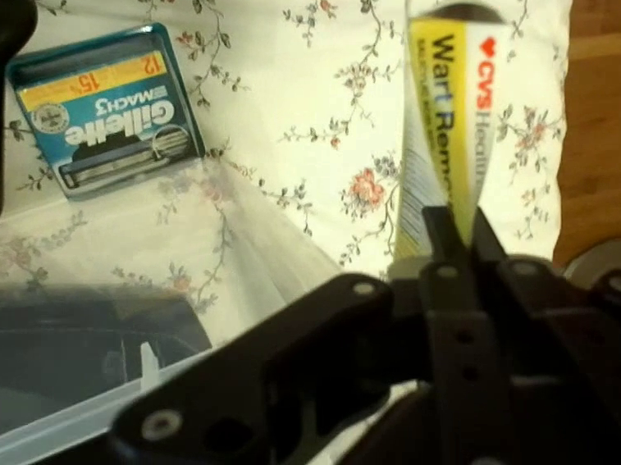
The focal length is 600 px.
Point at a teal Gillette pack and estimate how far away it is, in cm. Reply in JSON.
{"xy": [100, 90], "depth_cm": 37.5}
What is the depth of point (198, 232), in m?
0.49
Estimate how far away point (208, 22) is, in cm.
41.9
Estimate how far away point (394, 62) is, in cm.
48.6
